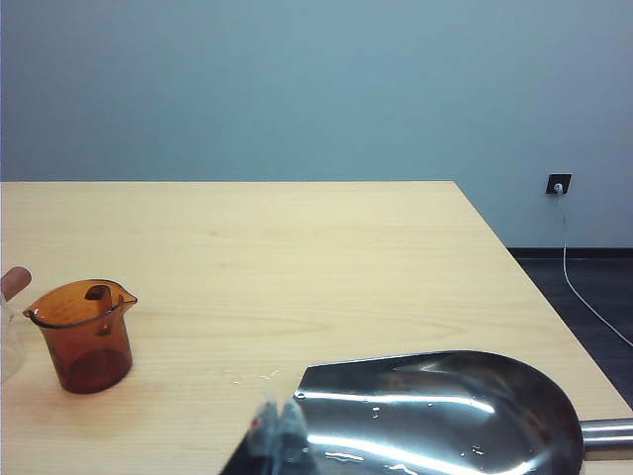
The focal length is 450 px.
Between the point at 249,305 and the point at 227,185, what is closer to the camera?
the point at 249,305

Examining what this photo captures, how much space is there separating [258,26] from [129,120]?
57.9 cm

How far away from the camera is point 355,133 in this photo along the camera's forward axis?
1.724 metres

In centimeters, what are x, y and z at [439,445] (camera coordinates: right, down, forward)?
(6.6, 11.8, 25.5)

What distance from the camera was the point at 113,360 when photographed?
31.5 centimetres

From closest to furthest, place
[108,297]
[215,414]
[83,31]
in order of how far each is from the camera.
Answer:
[215,414] < [108,297] < [83,31]

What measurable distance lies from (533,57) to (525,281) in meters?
1.498

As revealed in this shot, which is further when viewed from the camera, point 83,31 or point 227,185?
point 83,31

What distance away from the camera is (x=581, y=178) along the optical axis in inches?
73.36

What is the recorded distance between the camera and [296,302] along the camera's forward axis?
415 millimetres

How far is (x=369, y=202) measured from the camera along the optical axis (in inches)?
25.22

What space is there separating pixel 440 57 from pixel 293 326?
4.949 feet

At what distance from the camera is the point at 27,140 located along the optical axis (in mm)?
1665

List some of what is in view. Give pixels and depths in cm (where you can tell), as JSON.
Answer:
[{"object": "shiny steel scoop", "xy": [445, 410], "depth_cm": 27.0}, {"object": "amber beaker", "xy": [84, 335]}]

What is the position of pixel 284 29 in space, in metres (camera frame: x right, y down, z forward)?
(-0.128, -0.700, 1.530)

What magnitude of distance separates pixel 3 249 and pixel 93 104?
50.90 inches

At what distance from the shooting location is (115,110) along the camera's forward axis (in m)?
1.625

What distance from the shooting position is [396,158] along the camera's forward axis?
178.6 centimetres
